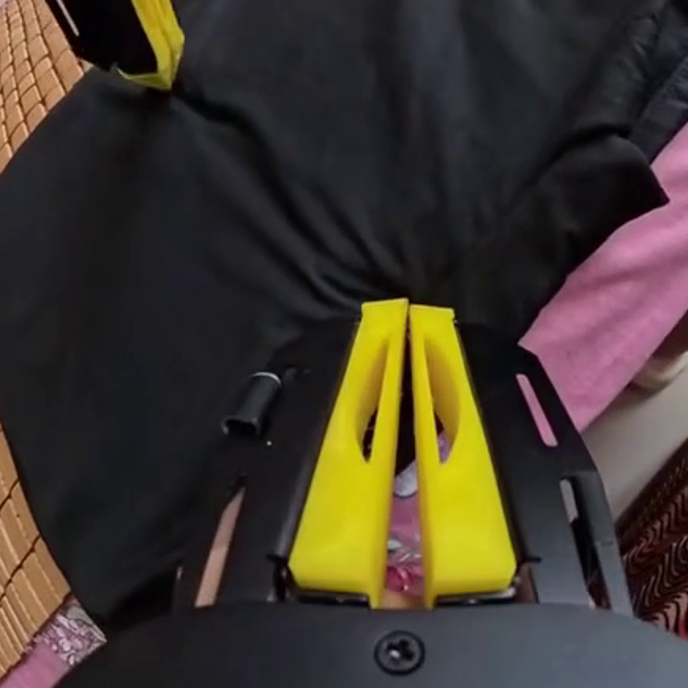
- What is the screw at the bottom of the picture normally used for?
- Fastening parts together
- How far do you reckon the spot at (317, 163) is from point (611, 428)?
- 790 millimetres.
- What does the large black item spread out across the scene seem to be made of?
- It seems to be made of soft fabric.
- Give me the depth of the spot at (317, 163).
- 240 millimetres.
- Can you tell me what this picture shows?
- Yellow-tipped grippers are over a dark piece of cloth, with pink fabric and a tan tiled mat visible around it.
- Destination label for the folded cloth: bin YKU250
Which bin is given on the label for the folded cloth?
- Bin YKU250
